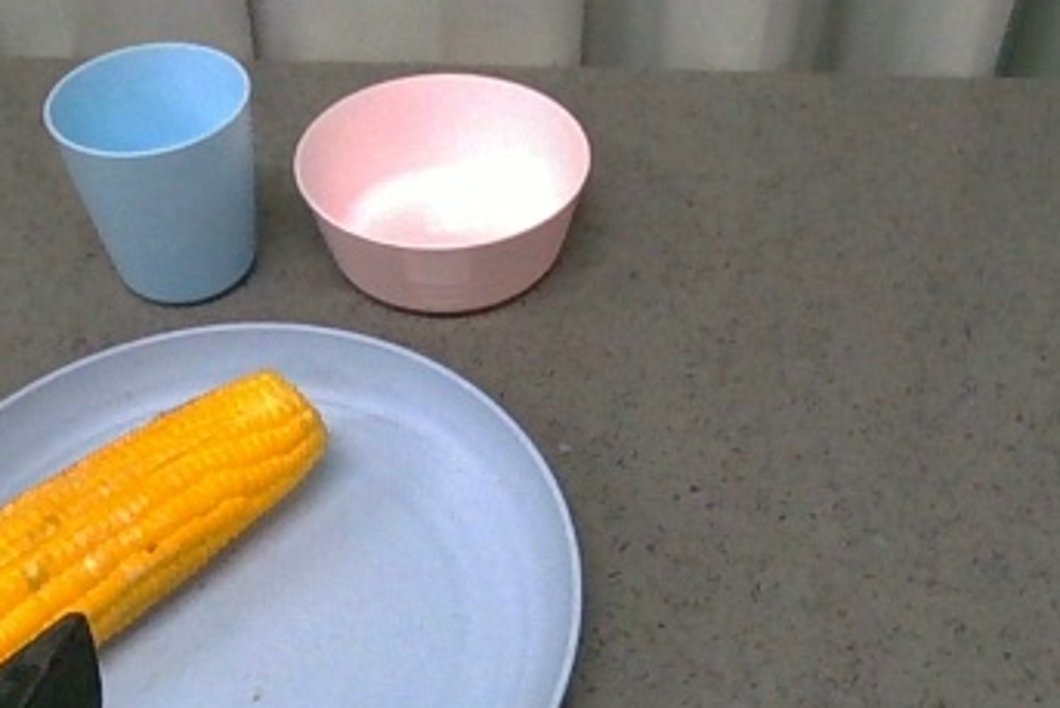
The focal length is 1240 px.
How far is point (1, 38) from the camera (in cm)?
65.9
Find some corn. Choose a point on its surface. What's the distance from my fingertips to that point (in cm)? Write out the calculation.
Where the fingertips would meet: pixel (580, 646), depth ~ 10.0 cm
Corn: pixel (100, 542), depth ~ 36.0 cm
Forward = object depth - fingertip depth = 36.0 - 10.0 = 26.0 cm
Right of the fingertips ~ -12.0 cm
Down from the fingertips ~ 2.8 cm
Straight-line distance = sqrt(forward**2 + right**2 + down**2) = sqrt(26.0**2 + (-12.0)**2 + 2.8**2) = 28.8 cm
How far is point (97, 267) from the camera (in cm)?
52.5
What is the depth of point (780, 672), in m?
0.38
